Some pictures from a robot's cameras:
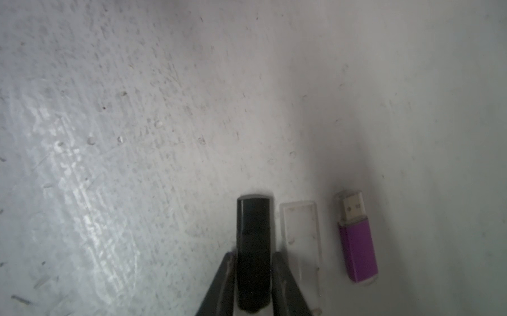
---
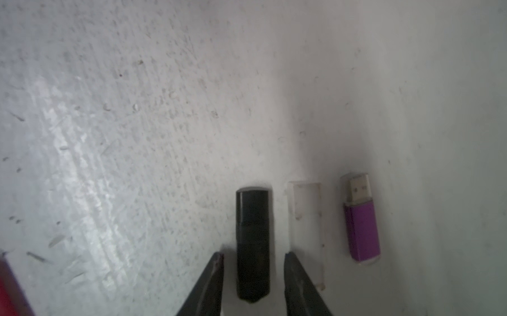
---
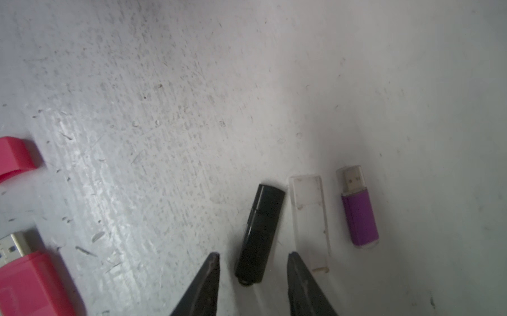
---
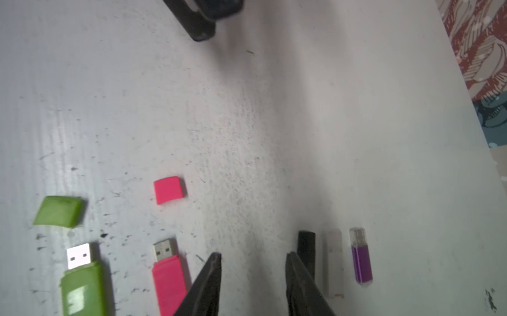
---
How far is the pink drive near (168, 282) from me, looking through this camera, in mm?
133
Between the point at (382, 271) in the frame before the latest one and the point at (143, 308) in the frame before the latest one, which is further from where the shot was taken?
point at (382, 271) in the frame before the latest one
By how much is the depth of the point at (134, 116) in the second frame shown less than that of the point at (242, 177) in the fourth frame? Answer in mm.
83
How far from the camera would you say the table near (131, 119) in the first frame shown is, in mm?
90
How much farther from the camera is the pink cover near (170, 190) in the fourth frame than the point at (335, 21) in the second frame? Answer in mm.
29
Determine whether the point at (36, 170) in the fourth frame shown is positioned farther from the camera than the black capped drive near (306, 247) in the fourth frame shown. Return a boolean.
False
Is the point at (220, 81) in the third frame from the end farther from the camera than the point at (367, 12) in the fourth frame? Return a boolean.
False
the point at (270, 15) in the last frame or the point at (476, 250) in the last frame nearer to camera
point at (270, 15) in the last frame
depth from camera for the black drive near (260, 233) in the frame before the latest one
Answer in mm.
109
